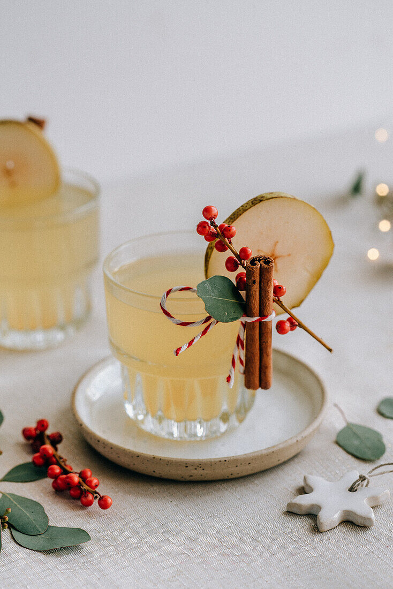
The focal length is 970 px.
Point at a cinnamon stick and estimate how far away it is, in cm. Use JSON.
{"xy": [265, 324], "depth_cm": 54.5}
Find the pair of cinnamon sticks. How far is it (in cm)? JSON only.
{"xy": [259, 329], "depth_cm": 54.9}
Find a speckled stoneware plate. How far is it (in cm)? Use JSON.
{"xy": [212, 455], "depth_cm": 57.8}
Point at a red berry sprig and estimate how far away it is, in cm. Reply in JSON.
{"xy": [240, 260], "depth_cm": 52.6}
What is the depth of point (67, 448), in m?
0.60
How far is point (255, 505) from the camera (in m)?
0.55
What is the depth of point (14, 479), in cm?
57.1
